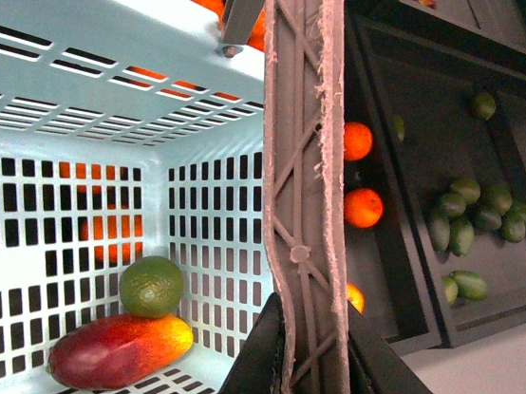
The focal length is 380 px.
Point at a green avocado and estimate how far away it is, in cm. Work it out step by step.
Location: (150, 286)
Endpoints: (120, 287), (183, 287)
Apparent size = 183 - 120 = 63 px
Real size ≈ 5.5 cm
Distance = focal length · real size / apparent size = 380 · 5.5 / 63 = 33.2 cm
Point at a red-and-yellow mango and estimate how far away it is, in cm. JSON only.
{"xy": [120, 349], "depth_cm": 30.2}
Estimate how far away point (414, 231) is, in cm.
69.2
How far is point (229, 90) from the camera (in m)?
0.220
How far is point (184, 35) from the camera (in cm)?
16.9
